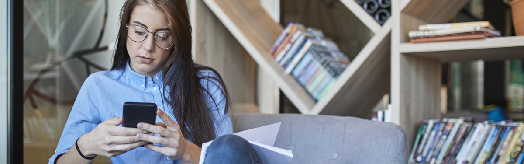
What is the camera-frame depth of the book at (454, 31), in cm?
154.2
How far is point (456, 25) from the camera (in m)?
1.543
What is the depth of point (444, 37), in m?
1.524
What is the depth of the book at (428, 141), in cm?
169.0
